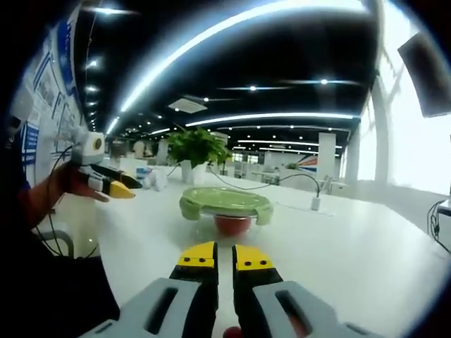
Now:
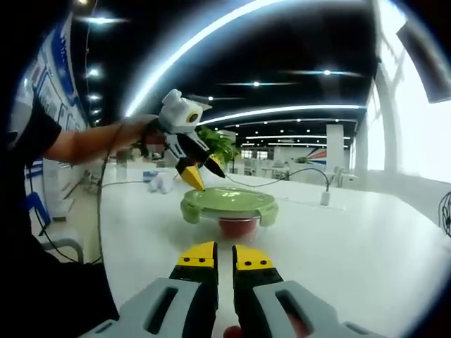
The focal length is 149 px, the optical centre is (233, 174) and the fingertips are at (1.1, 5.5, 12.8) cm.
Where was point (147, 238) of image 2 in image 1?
[144, 234]
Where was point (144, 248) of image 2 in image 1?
[142, 244]
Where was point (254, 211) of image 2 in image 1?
[252, 210]
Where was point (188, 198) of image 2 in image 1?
[187, 195]
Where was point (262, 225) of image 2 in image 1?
[258, 224]
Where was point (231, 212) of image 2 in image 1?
[230, 210]
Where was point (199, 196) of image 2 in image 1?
[197, 193]
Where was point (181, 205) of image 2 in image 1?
[180, 202]
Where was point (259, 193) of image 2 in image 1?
[254, 195]
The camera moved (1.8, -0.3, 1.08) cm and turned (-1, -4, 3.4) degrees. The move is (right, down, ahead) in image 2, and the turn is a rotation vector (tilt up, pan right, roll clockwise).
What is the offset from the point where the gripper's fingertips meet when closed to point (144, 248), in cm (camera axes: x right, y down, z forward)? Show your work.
In image 1: (142, 244)
Lens distortion: too large to triangulate
Depth ≈ 18.5 cm
Right of the camera ≈ -14.1 cm
Down from the camera ≈ 11.7 cm
Offset = (right, down, depth) − fingertips = (-14.1, 11.7, 18.5) − (1.1, 5.5, 12.8) = (-15.2, 6.2, 5.7) cm
Would the fingertips close on that exact spot? no
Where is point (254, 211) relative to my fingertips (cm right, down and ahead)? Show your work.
In image 1: (252, 210)
Lens distortion: small
With the camera's turn undone = (252, 210) rotated by (1, 4, -3.4) degrees = (265, 206)
Shift in x = 265 − 254 = 11 px
Pixels from centre = 265 − 233 = 32 px
Depth = (focal length × move right − pixels from centre × move ahead) / shift = (149 × 1.8 − 32 × 1.08) / 11 = (268.2 − 34.56) / 11 = 233.64 / 11 = 21.2 cm
Right of the camera ≈ 3.1 cm
Down from the camera ≈ 5.5 cm
Offset = (right, down, depth) − fingertips = (3.1, 5.5, 21.2) − (1.1, 5.5, 12.8) = (2.0, 0.0, 8.4) cm
Would the fingertips close on that exact spot? no
